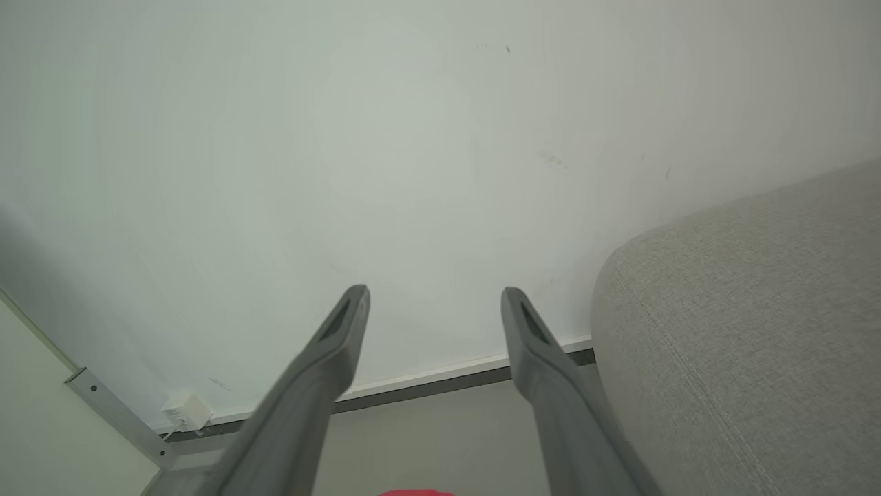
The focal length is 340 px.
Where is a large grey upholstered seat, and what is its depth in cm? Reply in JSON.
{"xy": [735, 321], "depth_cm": 25.7}
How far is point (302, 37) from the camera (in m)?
0.470
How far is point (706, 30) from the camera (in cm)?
41.4
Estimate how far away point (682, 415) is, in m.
0.253
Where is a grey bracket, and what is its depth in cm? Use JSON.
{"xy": [84, 383], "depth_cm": 68.6}
